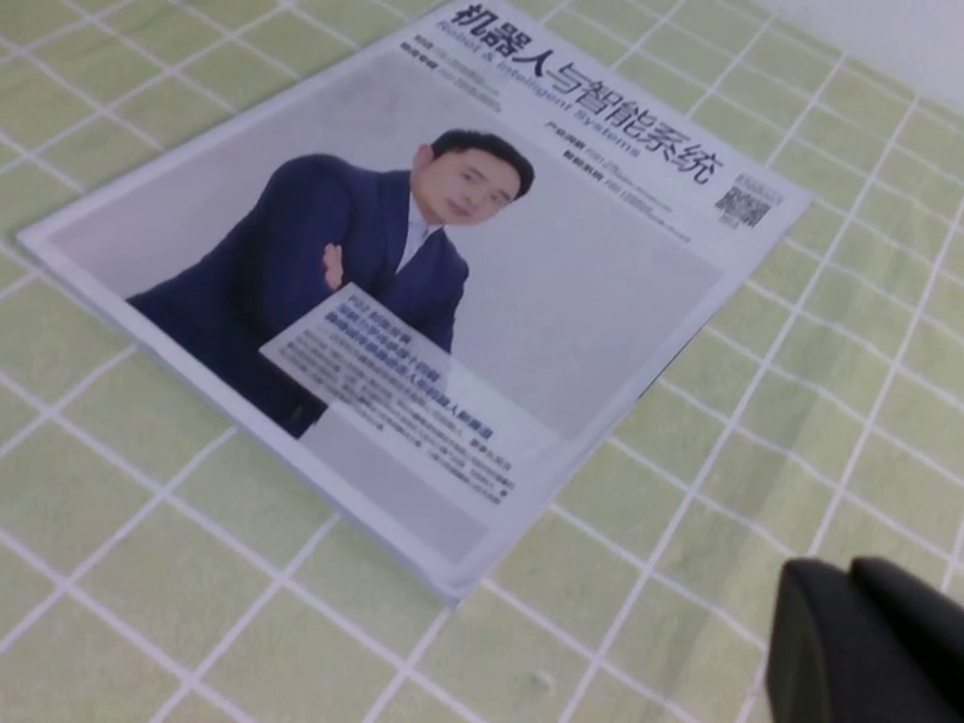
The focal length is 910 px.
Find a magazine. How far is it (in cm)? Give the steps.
Position in the image: (427, 267)
Edges: (268, 99), (633, 403)
Span in pixels = √((633 - 268)² + (403 - 99)²) = 475 px
Real span ≈ 21.3 cm
Distance from the camera = focal length · real span / span in pixels = 910 · 21.3 / 475 = 40.8 cm
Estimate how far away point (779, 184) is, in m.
0.463
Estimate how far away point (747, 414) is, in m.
0.373
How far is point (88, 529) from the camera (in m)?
0.287
